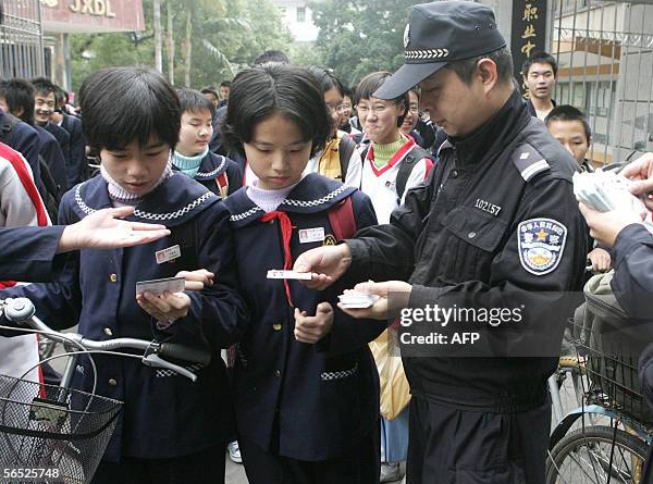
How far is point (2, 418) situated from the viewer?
1.67 m

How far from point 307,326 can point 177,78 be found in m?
36.8

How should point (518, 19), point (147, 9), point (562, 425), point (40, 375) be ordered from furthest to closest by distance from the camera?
point (147, 9) → point (518, 19) → point (562, 425) → point (40, 375)

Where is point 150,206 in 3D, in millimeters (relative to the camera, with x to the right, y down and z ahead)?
(-503, -103, 2139)

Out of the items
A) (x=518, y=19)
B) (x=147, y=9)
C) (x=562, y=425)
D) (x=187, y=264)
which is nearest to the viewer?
(x=187, y=264)

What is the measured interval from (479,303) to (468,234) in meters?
0.19

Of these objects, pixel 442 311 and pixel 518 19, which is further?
pixel 518 19

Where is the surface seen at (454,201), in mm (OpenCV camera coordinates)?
(347, -109, 2027)

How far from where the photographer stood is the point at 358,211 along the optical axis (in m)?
2.31

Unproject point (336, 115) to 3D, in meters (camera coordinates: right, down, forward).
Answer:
(0.07, -0.83, 4.90)

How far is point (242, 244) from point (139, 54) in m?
33.3

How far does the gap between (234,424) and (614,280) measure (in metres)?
1.23

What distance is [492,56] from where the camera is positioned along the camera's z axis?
1.95m

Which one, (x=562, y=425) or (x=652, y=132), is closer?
(x=562, y=425)

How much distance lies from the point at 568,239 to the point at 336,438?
902 millimetres

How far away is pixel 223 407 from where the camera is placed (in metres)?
2.26

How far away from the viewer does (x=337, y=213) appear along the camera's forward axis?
2.28m

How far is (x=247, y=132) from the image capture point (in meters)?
2.20

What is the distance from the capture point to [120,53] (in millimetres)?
31851

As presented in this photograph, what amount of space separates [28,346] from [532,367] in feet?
5.25

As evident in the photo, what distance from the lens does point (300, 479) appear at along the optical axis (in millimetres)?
2257

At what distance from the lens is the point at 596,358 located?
219 cm

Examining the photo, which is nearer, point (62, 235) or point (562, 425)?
point (62, 235)
